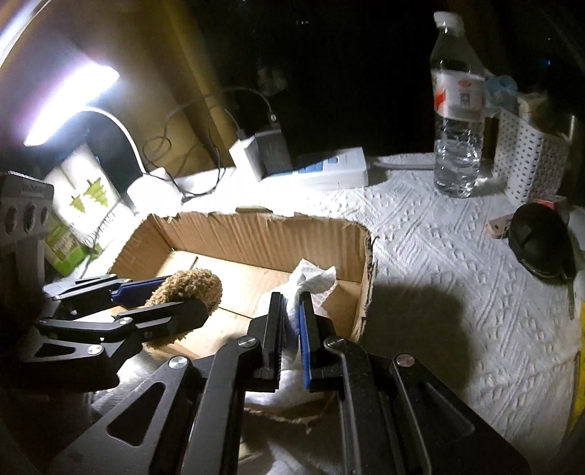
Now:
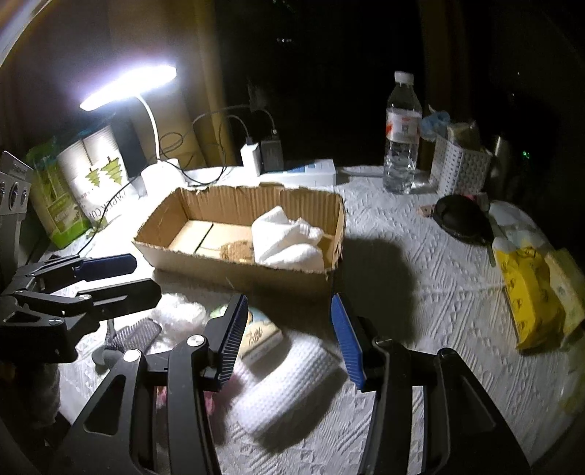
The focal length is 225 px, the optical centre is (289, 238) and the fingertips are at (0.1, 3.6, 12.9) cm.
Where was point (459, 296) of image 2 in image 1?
[527, 384]
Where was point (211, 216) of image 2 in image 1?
[194, 247]
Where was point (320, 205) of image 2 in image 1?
[333, 240]
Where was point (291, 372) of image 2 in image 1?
out of view
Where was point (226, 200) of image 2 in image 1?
[202, 229]
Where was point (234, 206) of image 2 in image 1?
[214, 237]
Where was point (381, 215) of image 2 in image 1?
[435, 237]
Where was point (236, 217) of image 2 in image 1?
[221, 249]
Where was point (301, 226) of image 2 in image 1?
[304, 275]
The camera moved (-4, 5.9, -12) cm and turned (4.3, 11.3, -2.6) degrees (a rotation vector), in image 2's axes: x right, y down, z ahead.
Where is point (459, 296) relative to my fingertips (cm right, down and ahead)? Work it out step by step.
In image 1: (527, 384)
Lens distortion: too large to triangulate
Depth by eye ~ 21.2 cm
Right of the camera ~ 20.8 cm
Down from the camera ~ 7.2 cm
From the fingertips = (right, down, depth) - fingertips = (20.8, 7.2, 21.2) - (0.1, 3.6, 12.9) = (20.7, 3.6, 8.3) cm
Between the fingers? no
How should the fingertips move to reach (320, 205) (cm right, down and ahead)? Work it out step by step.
In image 1: (333, 240)
Lens distortion: small
Without the rotation = (333, 240) rotated by (-4.3, -11.3, 2.6) degrees = (288, 258)
Disparity in y = 258 - 205 = 53 px
Pixels from centre = 258 - 238 = 20 px
Depth = (focal length * move down - pixels from centre * move ahead) / disparity = (225 * 5.9 - 20 * (-12)) / 53 = (1327.5 - (-240)) / 53 = 1567.5 / 53 = 29.6 cm
Right of the camera = (x - centre x) * depth / focal length = (320 - 289) * 29.6 / 225 = 4.1 cm
Down from the camera = (y - centre y) * depth / focal length = (205 - 238) * 29.6 / 225 = -4.3 cm
From the fingertips = (right, down, depth) - fingertips = (4.1, -4.3, 29.6) - (0.1, 3.6, 12.9) = (4.0, -7.9, 16.7) cm
Between the fingers? no
